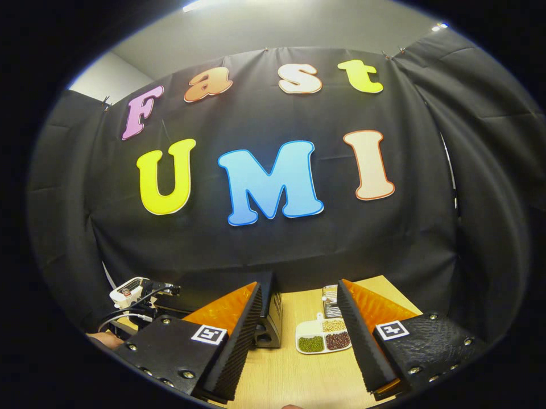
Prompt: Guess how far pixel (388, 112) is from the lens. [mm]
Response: 575 millimetres

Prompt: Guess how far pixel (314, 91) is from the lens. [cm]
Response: 61 centimetres

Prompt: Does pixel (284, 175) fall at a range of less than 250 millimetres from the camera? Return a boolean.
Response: false

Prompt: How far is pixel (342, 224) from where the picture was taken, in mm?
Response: 623 millimetres

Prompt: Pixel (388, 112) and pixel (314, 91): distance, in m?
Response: 0.34 metres

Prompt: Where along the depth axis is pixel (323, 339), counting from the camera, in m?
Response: 0.35 metres

